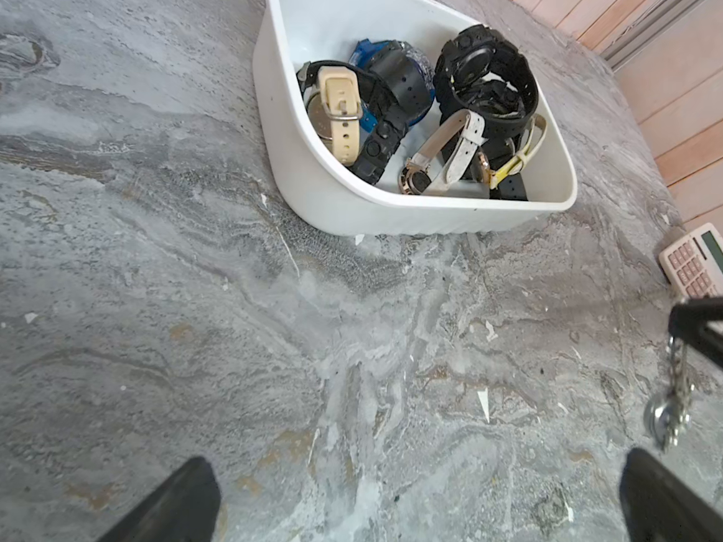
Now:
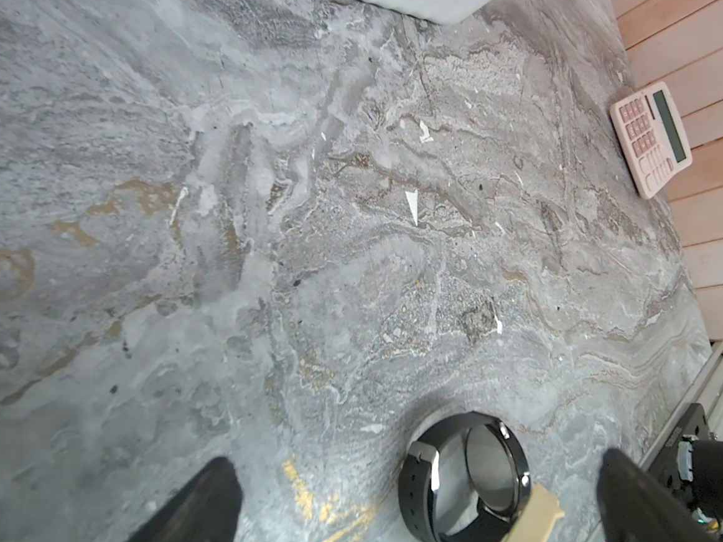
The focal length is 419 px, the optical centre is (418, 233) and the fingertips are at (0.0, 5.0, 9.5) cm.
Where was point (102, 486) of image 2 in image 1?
out of view
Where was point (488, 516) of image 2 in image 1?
out of view
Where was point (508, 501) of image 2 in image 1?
out of view
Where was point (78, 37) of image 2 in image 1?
[254, 327]
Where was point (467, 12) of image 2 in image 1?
[519, 223]
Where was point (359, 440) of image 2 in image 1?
out of view
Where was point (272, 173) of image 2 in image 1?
[376, 401]
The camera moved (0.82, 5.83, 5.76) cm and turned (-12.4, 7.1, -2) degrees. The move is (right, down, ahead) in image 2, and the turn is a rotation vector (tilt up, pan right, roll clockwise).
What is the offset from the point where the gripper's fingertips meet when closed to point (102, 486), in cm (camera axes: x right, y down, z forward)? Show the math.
In image 1: out of view, so can't triangulate
Estimated depth ~ 12.0 cm
Right of the camera ~ -9.1 cm
Down from the camera ~ 6.8 cm
From the fingertips = (right, down, depth) - fingertips = (-9.1, 6.8, 12.0) - (0.0, 5.0, 9.5) = (-9.1, 1.8, 2.5) cm
Between the fingers? no
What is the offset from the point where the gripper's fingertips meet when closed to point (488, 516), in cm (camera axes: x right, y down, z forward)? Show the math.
In image 1: out of view, so can't triangulate
Estimated depth ~ 20.1 cm
Right of the camera ~ 3.4 cm
Down from the camera ~ 12.7 cm
From the fingertips = (right, down, depth) - fingertips = (3.4, 12.7, 20.1) - (0.0, 5.0, 9.5) = (3.4, 7.7, 10.6) cm
Between the fingers? no
